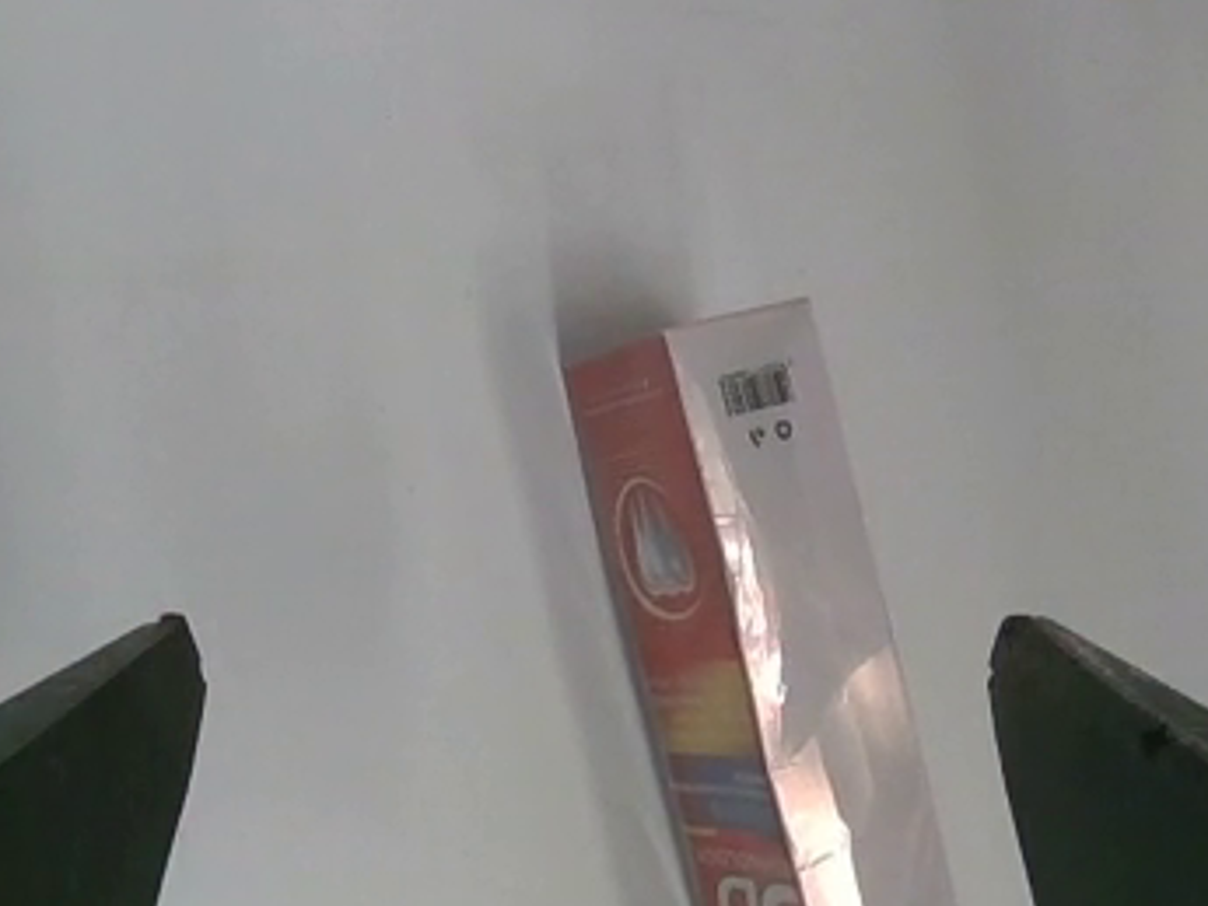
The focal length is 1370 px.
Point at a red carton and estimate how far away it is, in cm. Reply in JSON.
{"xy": [723, 494], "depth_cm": 30.2}
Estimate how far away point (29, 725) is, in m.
0.11
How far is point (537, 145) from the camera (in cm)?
34.7
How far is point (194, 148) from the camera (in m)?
0.31
